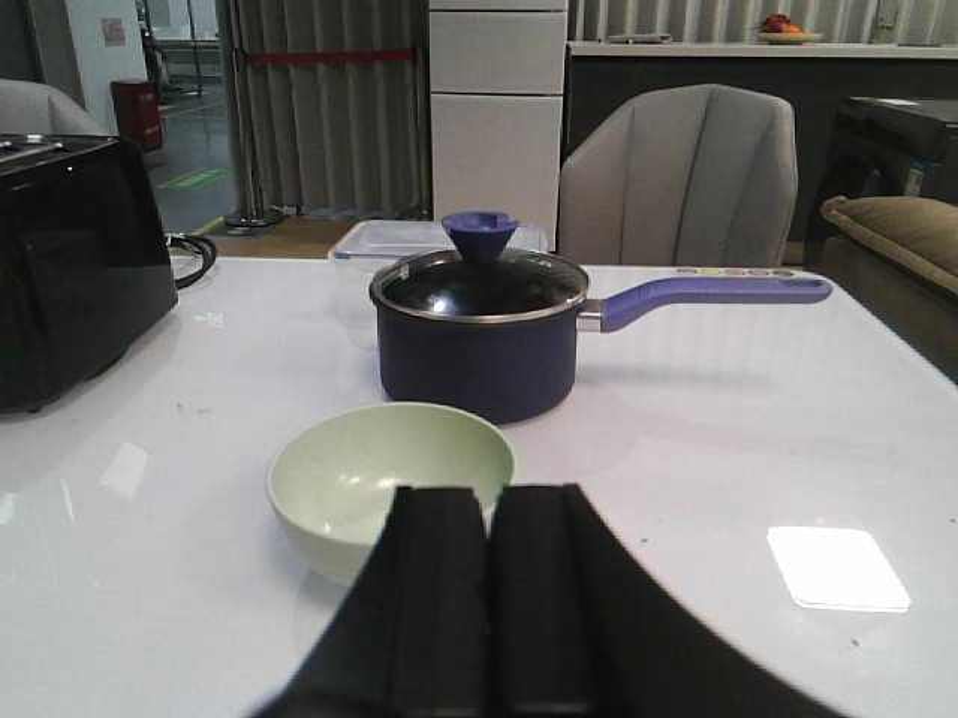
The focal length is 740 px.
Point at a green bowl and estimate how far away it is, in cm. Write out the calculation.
Position in the image: (334, 479)
Endpoints: (283, 528), (492, 425)
Size in the image = √((492 - 283)² + (528 - 425)²) = 233 px
Actual size ≈ 13.5 cm
Depth = focal length · actual size / size in the image = 740 · 13.5 / 233 = 42.9 cm
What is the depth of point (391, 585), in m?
0.087
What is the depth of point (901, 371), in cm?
64.9
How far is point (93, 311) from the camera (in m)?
0.608
